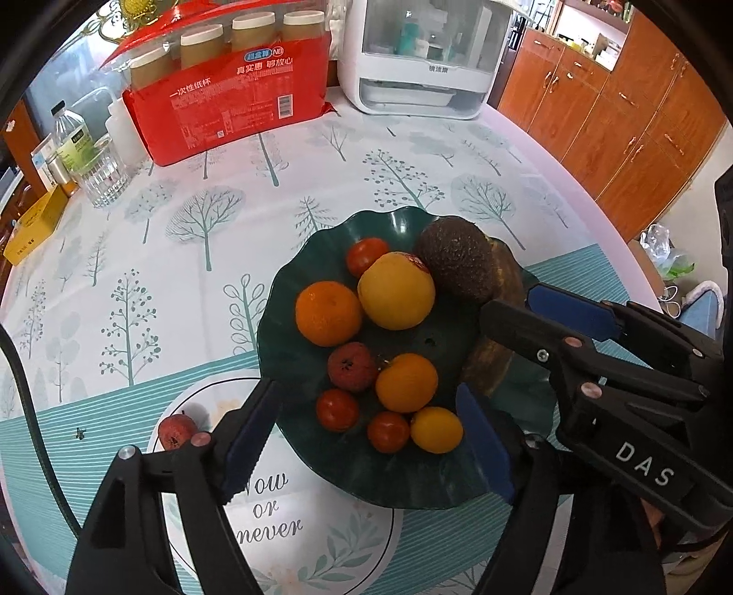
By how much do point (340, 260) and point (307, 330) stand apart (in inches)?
2.84

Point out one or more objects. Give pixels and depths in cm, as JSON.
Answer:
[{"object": "brown banana", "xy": [488, 366], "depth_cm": 17.7}, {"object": "red pack", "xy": [225, 108], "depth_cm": 27.0}, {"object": "plate", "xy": [293, 339], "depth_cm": 19.3}, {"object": "orange", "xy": [407, 382], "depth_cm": 16.4}]

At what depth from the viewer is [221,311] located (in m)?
0.21

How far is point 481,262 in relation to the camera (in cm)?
19.4

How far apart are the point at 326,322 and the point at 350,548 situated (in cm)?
16.4

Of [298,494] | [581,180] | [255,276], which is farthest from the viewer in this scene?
[581,180]

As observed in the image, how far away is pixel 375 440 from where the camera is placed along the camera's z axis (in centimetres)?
16.4

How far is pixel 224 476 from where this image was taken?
0.06 m

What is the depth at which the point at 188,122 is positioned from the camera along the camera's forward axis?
0.26 meters

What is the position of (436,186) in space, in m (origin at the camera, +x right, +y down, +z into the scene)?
(0.085, -0.148, 0.306)

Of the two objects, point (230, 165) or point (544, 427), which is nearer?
point (544, 427)

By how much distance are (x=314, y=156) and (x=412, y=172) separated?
0.405 feet

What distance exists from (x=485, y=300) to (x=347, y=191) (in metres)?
0.19

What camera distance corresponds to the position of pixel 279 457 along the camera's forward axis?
0.17 meters

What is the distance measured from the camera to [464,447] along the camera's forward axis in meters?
0.17

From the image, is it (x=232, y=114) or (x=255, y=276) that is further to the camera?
(x=232, y=114)

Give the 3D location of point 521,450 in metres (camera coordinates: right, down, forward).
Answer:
(0.046, 0.041, 0.066)

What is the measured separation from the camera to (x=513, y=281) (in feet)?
0.68
